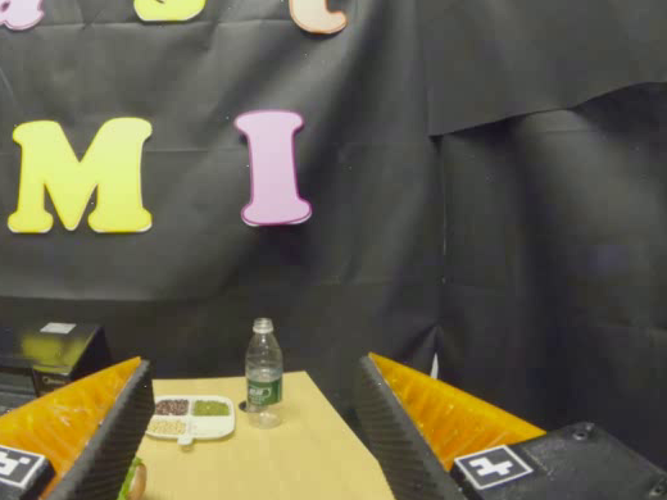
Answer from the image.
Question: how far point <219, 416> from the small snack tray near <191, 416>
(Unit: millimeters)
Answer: 50

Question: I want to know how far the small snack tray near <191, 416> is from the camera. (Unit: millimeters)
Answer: 655

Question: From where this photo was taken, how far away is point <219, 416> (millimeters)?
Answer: 671

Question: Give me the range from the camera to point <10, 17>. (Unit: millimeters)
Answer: 658

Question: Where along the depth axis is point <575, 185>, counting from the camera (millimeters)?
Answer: 702

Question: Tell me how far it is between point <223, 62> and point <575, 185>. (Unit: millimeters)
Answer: 868

